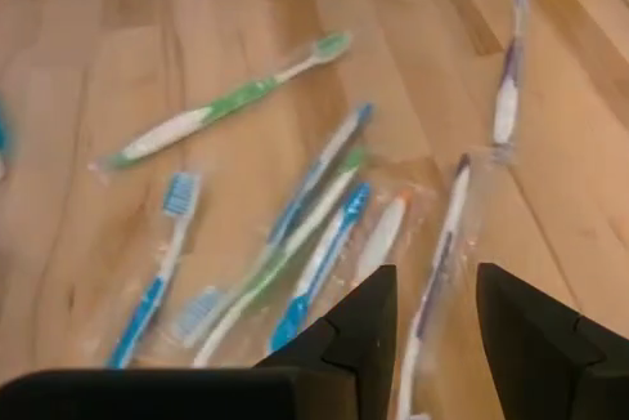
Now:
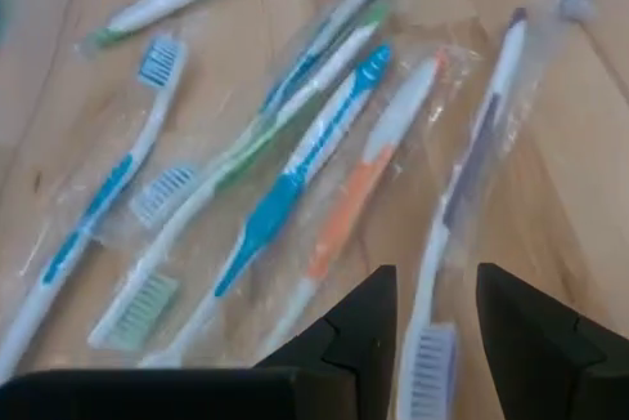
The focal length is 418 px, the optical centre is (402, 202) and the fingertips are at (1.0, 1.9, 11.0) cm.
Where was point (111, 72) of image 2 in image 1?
[127, 194]
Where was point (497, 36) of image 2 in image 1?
[447, 175]
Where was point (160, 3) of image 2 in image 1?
[169, 133]
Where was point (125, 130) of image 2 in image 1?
[152, 255]
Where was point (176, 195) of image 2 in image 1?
[208, 318]
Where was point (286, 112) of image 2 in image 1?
[291, 246]
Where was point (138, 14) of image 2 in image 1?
[150, 143]
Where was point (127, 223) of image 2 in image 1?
[168, 344]
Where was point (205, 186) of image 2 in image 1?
[233, 311]
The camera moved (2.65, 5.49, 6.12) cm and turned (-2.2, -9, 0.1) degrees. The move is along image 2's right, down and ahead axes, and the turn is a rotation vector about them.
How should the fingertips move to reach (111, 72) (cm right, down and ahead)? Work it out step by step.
Match in image 1: (127, 194)
Lens distortion: small
Corrected for the turn = (127, 194) rotated by (2.2, 9, -0.1) degrees = (213, 180)
Shift in y = 180 - 72 = 108 px
Pixels from centre = 180 - 202 = -22 px
Depth = (focal length · move down - pixels from centre · move ahead) / shift = (418 · 5.49 - (-22) · 6.12) / 108 = (2294.82 - (-134.64)) / 108 = 2429.46 / 108 = 22.5 cm
Right of the camera ≈ -15.9 cm
Down from the camera ≈ -7.0 cm
From the fingertips = (right, down, depth) - fingertips = (-15.9, -7.0, 22.5) - (1.0, 1.9, 11.0) = (-16.9, -8.9, 11.5) cm
Is that point where the fingertips would close? no
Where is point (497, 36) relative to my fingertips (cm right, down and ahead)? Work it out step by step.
Match in image 1: (447, 175)
Lens distortion: small
Corrected for the turn = (447, 175) rotated by (2.2, 9, -0.1) degrees = (515, 158)
Shift in y = 158 - 36 = 122 px
Pixels from centre = 158 - 202 = -44 px
Depth = (focal length · move down - pixels from centre · move ahead) / shift = (418 · 5.49 - (-44) · 6.12) / 122 = (2294.82 - (-269.28)) / 122 = 2564.1 / 122 = 21.0 cm
Right of the camera = (x - centre x) · depth / focal length = (497 - 402) · 21.0 / 418 = 4.8 cm
Down from the camera = (y - centre y) · depth / focal length = (36 - 202) · 21.0 / 418 = -8.3 cm
From the fingertips = (right, down, depth) - fingertips = (4.8, -8.3, 21.0) - (1.0, 1.9, 11.0) = (3.8, -10.2, 10.0) cm
Is that point where the fingertips would close? no
